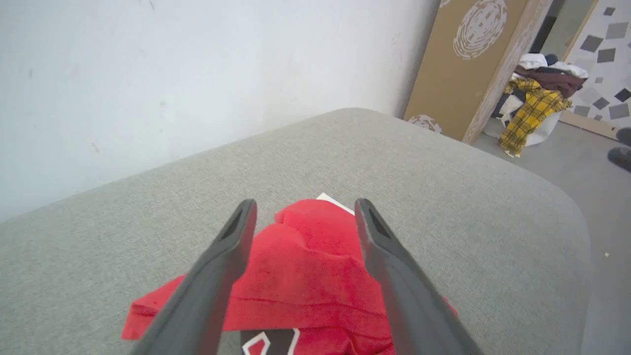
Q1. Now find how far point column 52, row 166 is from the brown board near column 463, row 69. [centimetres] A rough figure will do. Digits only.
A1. 106

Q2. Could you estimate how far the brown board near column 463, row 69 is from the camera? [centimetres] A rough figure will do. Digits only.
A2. 77

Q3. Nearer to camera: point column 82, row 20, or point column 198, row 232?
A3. point column 198, row 232

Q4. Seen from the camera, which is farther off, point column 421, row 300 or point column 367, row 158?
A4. point column 367, row 158

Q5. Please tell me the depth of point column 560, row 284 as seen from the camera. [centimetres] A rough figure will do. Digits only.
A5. 24

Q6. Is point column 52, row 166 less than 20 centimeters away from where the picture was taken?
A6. no

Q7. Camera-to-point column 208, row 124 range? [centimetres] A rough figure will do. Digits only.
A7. 52

